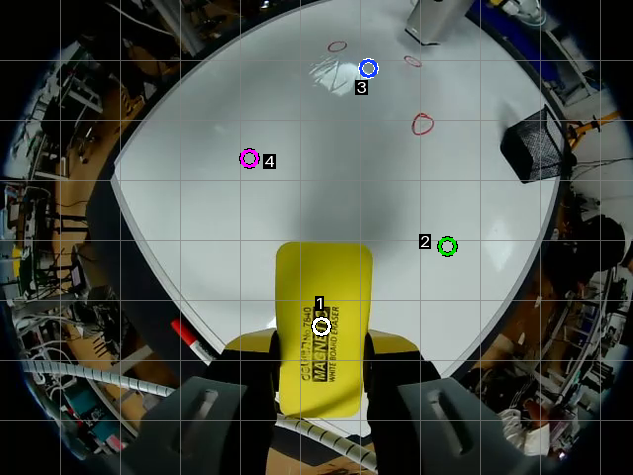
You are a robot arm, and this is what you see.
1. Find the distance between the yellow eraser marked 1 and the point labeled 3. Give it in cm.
28.6
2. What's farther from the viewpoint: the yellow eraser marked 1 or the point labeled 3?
point labeled 3
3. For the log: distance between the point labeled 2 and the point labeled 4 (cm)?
23.2
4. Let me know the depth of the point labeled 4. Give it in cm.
19.7
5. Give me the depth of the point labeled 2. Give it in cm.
19.8
